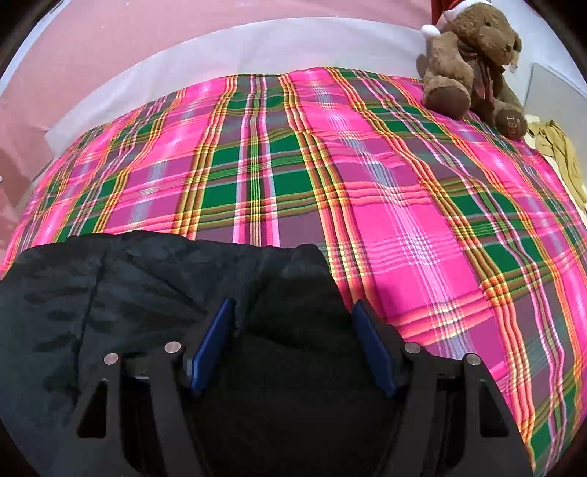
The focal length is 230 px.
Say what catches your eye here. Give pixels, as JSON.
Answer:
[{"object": "fuzzy brown teddy bear", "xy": [473, 55]}]

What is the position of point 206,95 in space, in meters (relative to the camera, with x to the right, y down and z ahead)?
(-0.199, -0.351, 0.414)

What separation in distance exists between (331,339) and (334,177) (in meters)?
0.157

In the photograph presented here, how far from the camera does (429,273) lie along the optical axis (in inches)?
5.81

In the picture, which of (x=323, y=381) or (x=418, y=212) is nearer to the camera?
(x=323, y=381)

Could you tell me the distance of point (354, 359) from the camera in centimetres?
9.7

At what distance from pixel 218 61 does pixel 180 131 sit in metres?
0.319

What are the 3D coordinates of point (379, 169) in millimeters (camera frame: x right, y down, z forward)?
(95, -83, 223)

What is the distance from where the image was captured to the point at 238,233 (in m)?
0.187

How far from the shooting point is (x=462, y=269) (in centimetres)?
14.5

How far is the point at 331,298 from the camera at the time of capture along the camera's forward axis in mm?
128

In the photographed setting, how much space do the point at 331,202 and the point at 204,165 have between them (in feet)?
0.550

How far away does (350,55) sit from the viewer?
43.9cm

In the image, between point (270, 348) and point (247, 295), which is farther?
point (247, 295)

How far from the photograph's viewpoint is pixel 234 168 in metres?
0.244

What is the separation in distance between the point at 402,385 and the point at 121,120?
0.753 meters

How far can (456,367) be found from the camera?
2.31 inches
